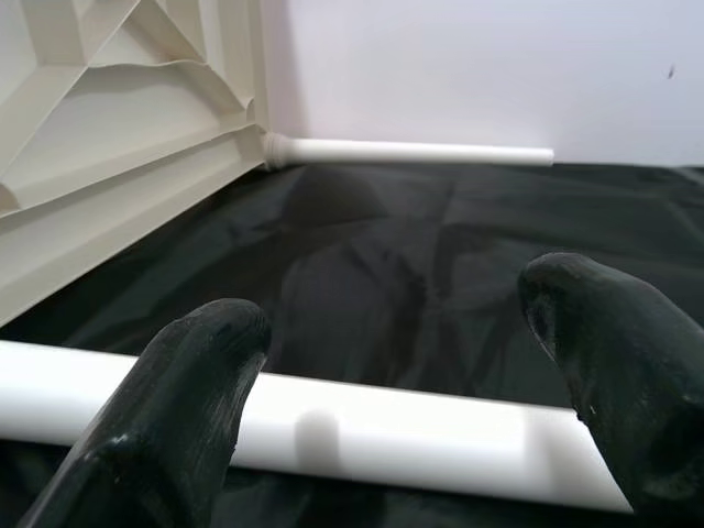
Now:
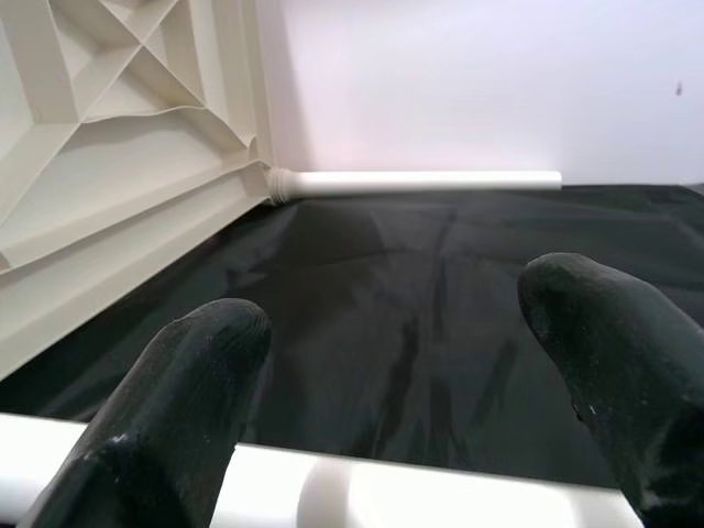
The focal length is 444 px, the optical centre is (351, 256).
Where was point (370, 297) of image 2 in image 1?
[373, 257]
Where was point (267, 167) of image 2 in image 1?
[263, 131]
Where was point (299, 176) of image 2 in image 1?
[294, 142]
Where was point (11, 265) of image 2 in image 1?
[20, 206]
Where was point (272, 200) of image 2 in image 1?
[266, 165]
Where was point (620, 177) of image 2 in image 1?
[610, 157]
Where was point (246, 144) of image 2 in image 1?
[244, 106]
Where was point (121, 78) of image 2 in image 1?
[125, 24]
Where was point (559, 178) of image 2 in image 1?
[551, 156]
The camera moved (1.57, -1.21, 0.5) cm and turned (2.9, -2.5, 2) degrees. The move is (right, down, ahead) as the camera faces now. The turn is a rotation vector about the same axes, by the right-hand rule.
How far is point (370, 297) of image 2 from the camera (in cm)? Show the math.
In image 1: (373, 257)
Lens distortion: small
Corrected for the turn = (373, 257) rotated by (-2.9, 2.5, -2) degrees = (393, 278)
Parallax in x = 393 - 370 = 23 px
Pixels from centre = 393 - 351 = 42 px
Depth = (focal length * move right - pixels from centre * move ahead) / parallax = (444 * 1.57 - 42 * 0.5) / 23 = (697.08 - 21) / 23 = 676.08 / 23 = 29.4 cm
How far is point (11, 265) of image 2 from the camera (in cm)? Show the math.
In image 1: (20, 206)
Lens distortion: small
Corrected for the turn = (20, 206) rotated by (-2.9, 2.5, -2) degrees = (49, 241)
Parallax in x = 49 - 11 = 38 px
Pixels from centre = 49 - 351 = -302 px
Depth = (focal length * move right - pixels from centre * move ahead) / parallax = (444 * 1.57 - (-302) * 0.5) / 38 = (697.08 - (-151)) / 38 = 848.08 / 38 = 22.3 cm
